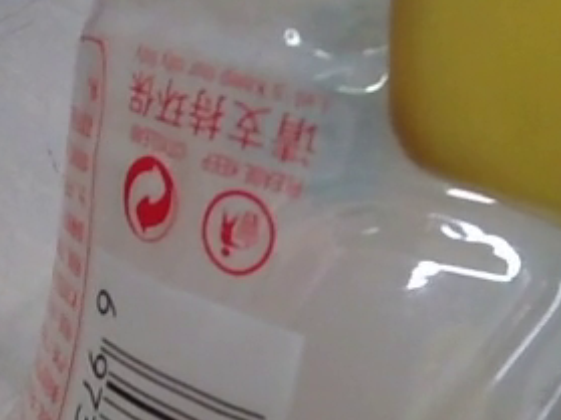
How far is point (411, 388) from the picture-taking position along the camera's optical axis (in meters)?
0.06

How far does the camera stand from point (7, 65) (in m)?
0.31

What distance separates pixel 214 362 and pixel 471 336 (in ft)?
0.07

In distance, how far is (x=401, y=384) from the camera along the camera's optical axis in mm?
62

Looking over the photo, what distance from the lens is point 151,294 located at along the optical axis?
0.06m

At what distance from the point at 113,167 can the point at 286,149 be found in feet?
0.05

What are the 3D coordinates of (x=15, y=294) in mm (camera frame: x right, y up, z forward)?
(-98, -31, 283)

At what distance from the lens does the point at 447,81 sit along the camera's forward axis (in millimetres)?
46

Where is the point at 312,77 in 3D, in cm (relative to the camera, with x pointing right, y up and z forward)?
(0.2, 0.9, 5.9)

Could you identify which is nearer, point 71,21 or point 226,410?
point 226,410

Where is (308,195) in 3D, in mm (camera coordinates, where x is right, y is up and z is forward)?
(2, 1, 59)

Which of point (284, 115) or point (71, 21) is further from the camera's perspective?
point (71, 21)

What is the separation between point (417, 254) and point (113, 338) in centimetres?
2.5

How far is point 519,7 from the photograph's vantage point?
4.4cm

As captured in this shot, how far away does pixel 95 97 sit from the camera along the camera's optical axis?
67 millimetres

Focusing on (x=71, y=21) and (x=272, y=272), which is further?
(x=71, y=21)

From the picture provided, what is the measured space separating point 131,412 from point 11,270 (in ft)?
0.78

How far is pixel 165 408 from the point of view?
6.1cm

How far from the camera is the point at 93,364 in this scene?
6.4cm
